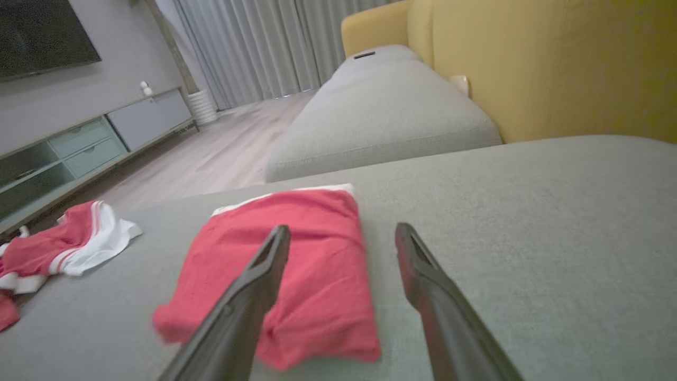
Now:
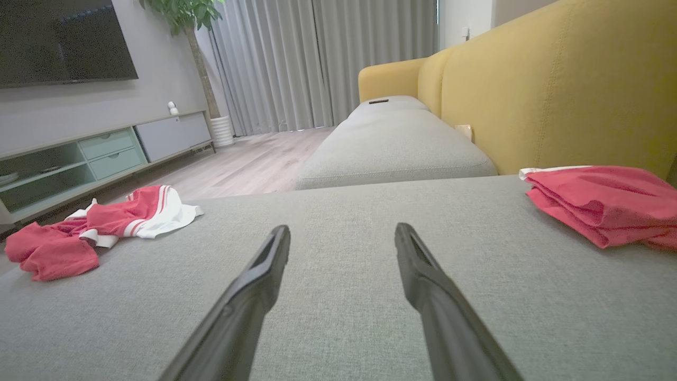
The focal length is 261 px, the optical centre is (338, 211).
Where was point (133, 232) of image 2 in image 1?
[59, 268]
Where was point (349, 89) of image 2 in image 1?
[334, 43]
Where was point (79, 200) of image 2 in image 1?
[62, 202]
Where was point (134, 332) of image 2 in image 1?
out of view
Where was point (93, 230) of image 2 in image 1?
[10, 275]
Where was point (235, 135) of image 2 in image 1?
[218, 109]
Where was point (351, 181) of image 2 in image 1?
[328, 162]
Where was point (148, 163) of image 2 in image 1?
[128, 152]
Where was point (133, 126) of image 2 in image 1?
[104, 114]
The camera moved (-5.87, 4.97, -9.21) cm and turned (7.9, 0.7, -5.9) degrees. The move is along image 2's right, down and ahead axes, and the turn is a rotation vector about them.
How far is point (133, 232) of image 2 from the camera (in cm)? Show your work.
Same point in image 1: (59, 268)
Lens distortion: too large to triangulate
Depth by eye ≈ 40.7 cm
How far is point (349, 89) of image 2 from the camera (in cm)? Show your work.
Same point in image 1: (334, 43)
Lens distortion: small
With the camera's turn undone = (334, 43) rotated by (-7.9, -0.7, 5.9) degrees = (345, 90)
Parallax in x = 345 - 349 = -4 px, too small to triangulate
Depth by eye ≈ 367.9 cm
